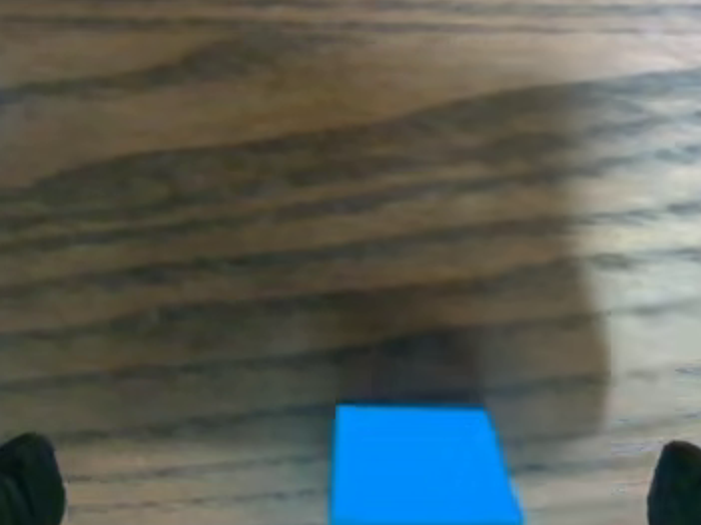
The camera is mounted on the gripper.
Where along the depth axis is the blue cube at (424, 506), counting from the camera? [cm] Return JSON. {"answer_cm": 8.7}
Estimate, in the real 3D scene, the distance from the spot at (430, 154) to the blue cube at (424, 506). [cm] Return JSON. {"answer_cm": 4.9}
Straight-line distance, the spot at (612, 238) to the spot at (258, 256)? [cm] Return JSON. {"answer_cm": 5.4}
